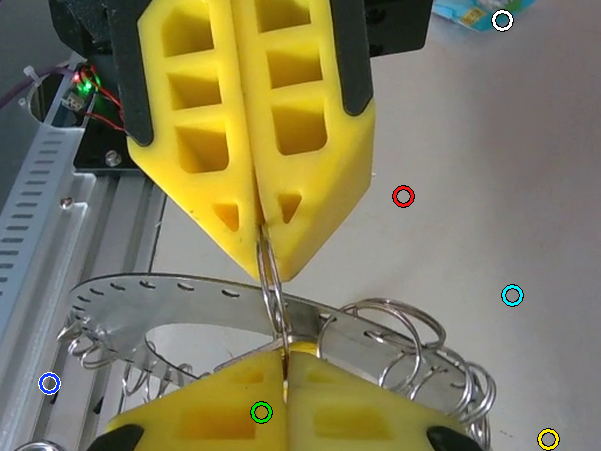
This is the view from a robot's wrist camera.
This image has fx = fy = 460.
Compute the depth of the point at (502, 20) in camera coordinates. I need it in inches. Roughly 17.5 inches
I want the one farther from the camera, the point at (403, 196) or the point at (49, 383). The point at (403, 196)
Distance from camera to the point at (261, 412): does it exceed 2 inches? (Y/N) Y
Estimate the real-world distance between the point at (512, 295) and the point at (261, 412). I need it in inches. Roughly 11.2 inches
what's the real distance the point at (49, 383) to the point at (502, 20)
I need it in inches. Roughly 19.4 inches
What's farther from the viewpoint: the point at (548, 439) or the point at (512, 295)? The point at (512, 295)
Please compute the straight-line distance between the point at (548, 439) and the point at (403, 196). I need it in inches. Roughly 7.1 inches
